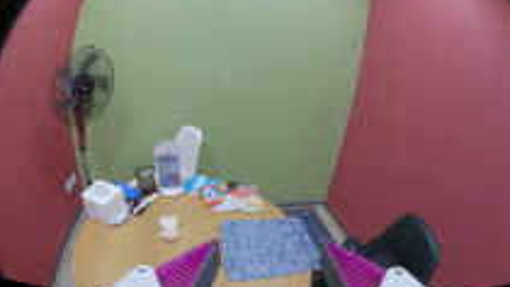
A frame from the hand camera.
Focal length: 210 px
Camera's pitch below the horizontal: 19°
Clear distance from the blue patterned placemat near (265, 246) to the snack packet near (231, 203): 8 cm
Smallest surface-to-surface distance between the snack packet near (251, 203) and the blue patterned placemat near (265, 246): 7 cm
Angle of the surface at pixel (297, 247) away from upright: 89°
